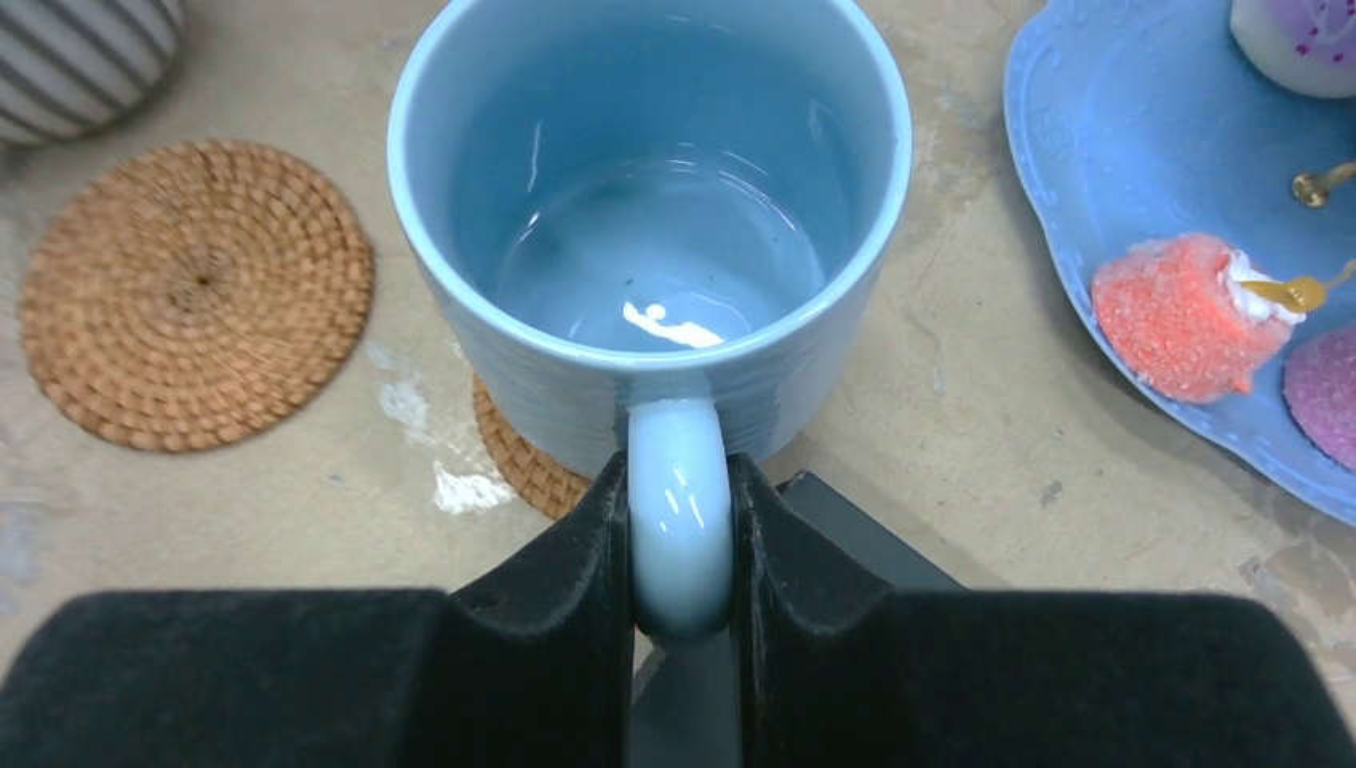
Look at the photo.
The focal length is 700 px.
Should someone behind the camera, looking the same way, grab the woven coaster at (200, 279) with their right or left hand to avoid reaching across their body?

left

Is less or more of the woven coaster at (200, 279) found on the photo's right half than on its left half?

less

